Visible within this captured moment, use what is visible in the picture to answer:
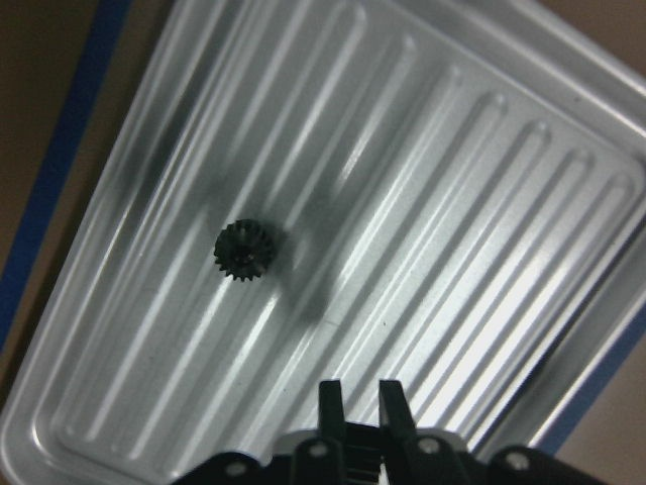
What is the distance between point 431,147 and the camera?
0.574 ft

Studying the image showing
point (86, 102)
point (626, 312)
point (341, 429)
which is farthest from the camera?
point (626, 312)

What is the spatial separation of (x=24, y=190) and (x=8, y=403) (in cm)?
8.9

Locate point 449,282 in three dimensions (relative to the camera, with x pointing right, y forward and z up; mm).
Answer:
(50, 190, -16)

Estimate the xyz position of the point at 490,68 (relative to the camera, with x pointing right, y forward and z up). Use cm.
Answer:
(5.9, 16.8, 6.2)

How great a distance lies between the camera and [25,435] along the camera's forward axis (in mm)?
199

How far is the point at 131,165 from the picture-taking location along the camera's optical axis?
17.3cm

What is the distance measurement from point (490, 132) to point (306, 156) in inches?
2.71

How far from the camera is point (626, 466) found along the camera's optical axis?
0.22 m

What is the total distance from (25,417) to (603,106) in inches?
10.31

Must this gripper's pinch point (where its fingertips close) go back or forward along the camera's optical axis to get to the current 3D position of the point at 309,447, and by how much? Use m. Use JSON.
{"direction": "back", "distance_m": 0.045}

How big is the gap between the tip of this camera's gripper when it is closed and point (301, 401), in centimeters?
4.8

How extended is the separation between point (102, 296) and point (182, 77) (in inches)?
3.57

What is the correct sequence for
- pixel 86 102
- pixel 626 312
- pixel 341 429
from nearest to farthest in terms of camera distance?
pixel 341 429 < pixel 86 102 < pixel 626 312

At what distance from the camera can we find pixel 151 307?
0.19m

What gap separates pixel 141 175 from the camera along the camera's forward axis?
0.17 m

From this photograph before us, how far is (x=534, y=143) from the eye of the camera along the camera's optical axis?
0.18 metres

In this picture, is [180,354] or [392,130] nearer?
[392,130]

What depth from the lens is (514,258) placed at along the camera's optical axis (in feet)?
0.62

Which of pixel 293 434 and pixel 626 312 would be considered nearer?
pixel 293 434

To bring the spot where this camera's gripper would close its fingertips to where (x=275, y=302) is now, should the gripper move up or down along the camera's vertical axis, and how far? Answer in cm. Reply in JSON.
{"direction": "up", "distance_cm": 3.3}

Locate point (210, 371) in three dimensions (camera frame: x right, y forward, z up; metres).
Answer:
(-0.048, 0.196, -0.054)

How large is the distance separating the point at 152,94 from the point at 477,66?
0.12 meters

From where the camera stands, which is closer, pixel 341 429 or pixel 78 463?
pixel 341 429

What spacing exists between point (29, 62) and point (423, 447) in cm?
17.7

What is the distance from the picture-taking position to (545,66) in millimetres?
168

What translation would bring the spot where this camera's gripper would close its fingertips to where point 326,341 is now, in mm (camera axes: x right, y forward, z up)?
(-11, 34, 17)
